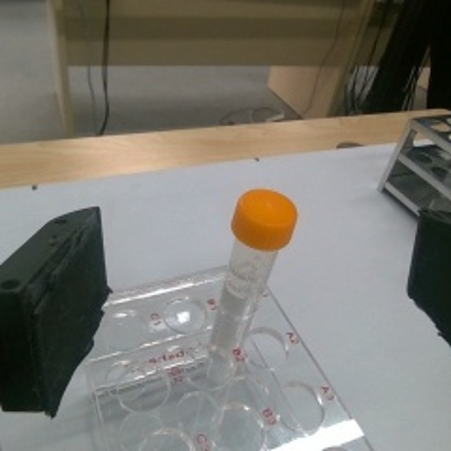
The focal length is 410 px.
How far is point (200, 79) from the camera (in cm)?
234.1
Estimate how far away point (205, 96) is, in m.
2.176
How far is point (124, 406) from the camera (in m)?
0.131
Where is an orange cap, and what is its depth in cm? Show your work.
Position in the image: (264, 218)
Edges: (257, 249), (271, 190)
Size in pixels = √((271 − 257)² + (249 − 190)²) = 61 px
Physical size ≈ 2.1 cm
Depth = focal length × physical size ÷ size in pixels = 410 × 2.1 ÷ 61 = 14.1 cm
